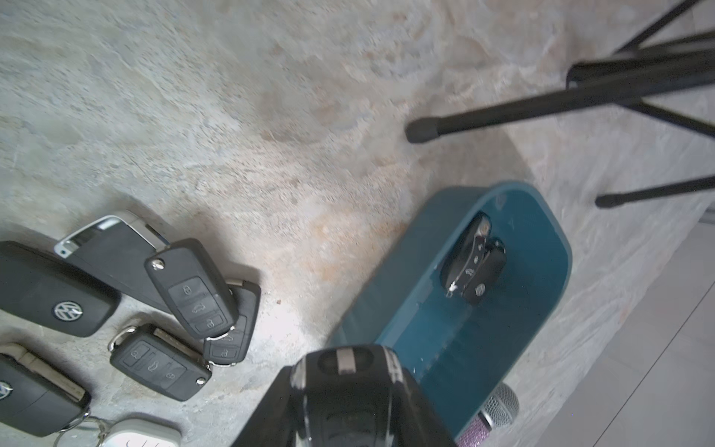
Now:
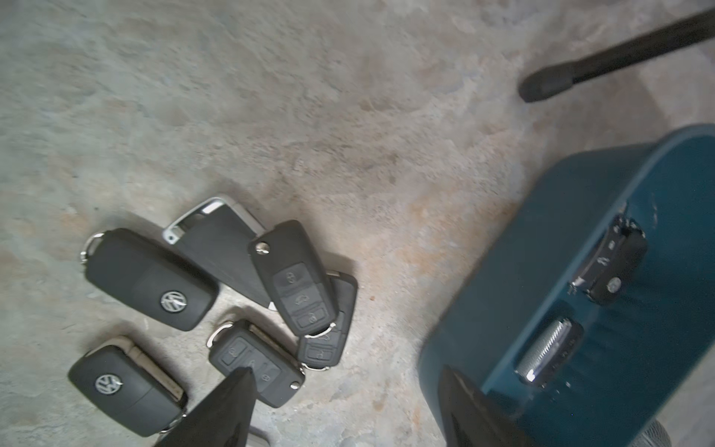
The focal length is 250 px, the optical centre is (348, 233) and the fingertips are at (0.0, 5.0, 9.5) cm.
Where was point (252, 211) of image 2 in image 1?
[154, 226]
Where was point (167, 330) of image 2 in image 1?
[65, 336]
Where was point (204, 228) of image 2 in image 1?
[100, 243]
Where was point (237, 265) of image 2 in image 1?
[136, 277]
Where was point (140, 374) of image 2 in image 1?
[33, 379]
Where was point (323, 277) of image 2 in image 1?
[221, 288]
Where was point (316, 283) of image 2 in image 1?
[212, 294]
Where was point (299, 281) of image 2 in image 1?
[196, 293]
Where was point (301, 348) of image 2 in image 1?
[206, 348]
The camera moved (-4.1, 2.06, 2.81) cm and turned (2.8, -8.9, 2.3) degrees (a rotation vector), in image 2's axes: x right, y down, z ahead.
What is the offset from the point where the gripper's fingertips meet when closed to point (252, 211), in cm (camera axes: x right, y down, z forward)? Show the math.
Match in image 1: (154, 226)
Lens distortion: small
Corrected for the turn = (154, 226) rotated by (-2.8, 8.9, -2.3) degrees = (210, 245)
Shift in x = 210 - 252 = -42 px
Pixels from centre = 210 - 348 = -138 px
Depth = (focal length * move right - pixels from centre * move ahead) / shift = (250 * (-4.1) - (-138) * 2.81) / (-42) = (-1025 - (-387.78)) / (-42) = -637.22 / (-42) = 15.2 cm
Right of the camera = (x - centre x) * depth / focal length = (252 - 348) * 15.2 / 250 = -5.8 cm
Down from the camera = (y - centre y) * depth / focal length = (211 - 233) * 15.2 / 250 = -1.3 cm
Offset = (right, down, depth) - fingertips = (-5.8, -1.3, 15.2) - (0.0, 5.0, 9.5) = (-5.8, -6.3, 5.7) cm
Between the fingers? no
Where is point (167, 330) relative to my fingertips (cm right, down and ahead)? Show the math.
Match in image 1: (65, 336)
Lens distortion: small
Corrected for the turn = (65, 336) rotated by (-2.8, 8.9, -2.3) degrees = (140, 344)
Shift in x = 140 - 167 = -27 px
Pixels from centre = 140 - 348 = -208 px
Depth = (focal length * move right - pixels from centre * move ahead) / shift = (250 * (-4.1) - (-208) * 2.81) / (-27) = (-1025 - (-584.48)) / (-27) = -440.52 / (-27) = 16.3 cm
Right of the camera ≈ -11.7 cm
Down from the camera ≈ 5.9 cm
Offset = (right, down, depth) - fingertips = (-11.7, 5.9, 16.3) - (0.0, 5.0, 9.5) = (-11.7, 0.9, 6.8) cm
Between the fingers? no
